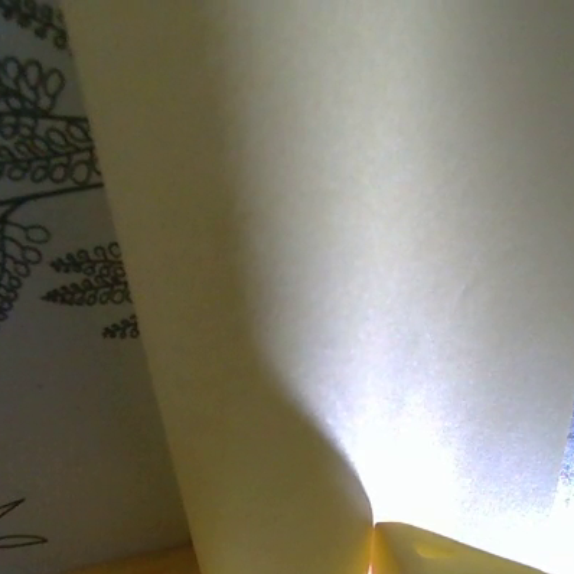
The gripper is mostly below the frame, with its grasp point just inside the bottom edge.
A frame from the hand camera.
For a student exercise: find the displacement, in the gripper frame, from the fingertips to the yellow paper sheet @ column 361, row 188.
0.3 in right / 2.3 in up / 0.1 in forward
